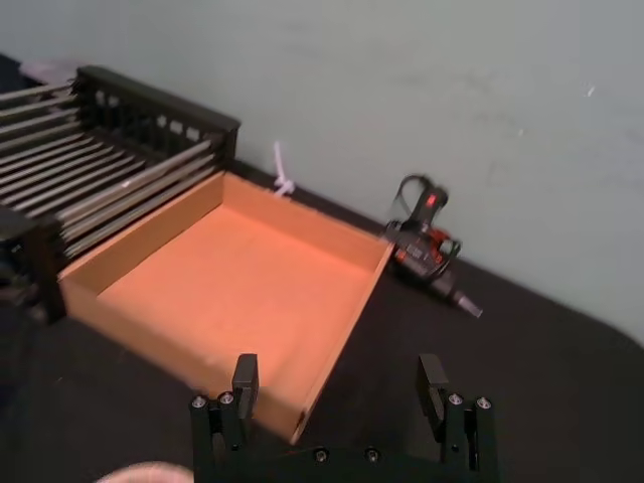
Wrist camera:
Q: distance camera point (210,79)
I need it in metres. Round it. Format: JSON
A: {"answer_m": 0.52}
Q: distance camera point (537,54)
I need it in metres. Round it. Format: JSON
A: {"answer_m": 0.35}
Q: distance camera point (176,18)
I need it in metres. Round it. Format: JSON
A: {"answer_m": 0.49}
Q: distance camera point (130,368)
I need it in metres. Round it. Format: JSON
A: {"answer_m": 0.28}
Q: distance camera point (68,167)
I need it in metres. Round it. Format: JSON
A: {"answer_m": 0.43}
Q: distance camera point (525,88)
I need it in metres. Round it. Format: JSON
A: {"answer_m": 0.37}
